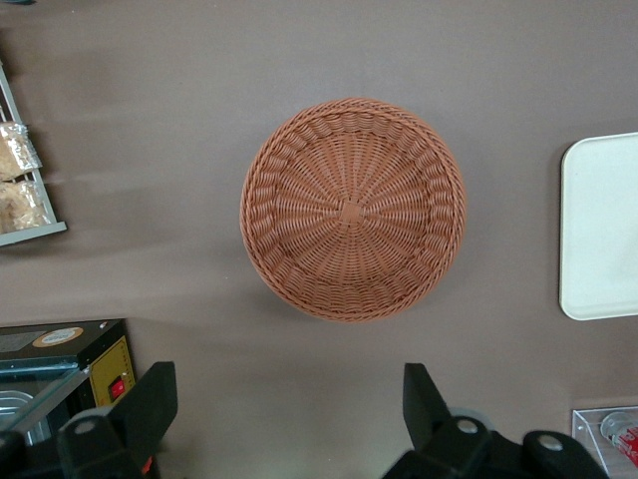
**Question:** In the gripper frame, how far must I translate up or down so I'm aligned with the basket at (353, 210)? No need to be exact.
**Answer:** Move 37 millimeters up.

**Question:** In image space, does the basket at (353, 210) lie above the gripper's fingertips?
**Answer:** Yes.

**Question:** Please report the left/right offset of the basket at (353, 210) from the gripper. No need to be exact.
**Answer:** 59 millimeters to the right or so.

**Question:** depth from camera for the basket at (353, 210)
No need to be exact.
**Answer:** 544 millimeters from the camera.

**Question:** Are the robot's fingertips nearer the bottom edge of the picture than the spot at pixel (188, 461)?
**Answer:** No.

